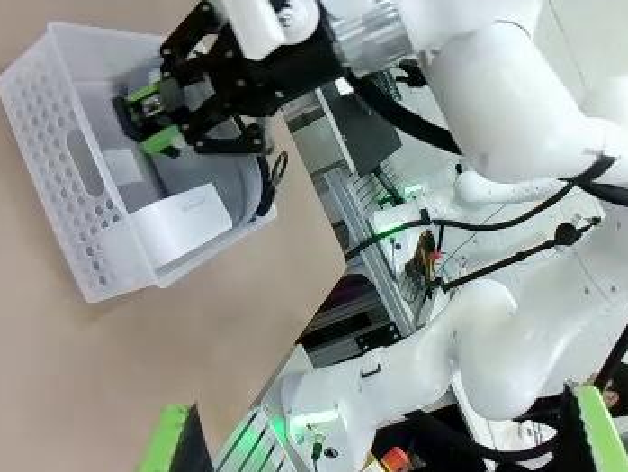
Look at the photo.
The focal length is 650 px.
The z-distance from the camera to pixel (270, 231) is 887 mm.
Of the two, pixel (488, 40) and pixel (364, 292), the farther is pixel (364, 292).
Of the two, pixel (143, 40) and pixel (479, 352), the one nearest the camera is pixel (143, 40).
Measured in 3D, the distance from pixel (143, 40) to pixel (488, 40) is 317 mm.
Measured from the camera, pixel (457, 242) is 3031 mm away.
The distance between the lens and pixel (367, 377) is 974 mm.
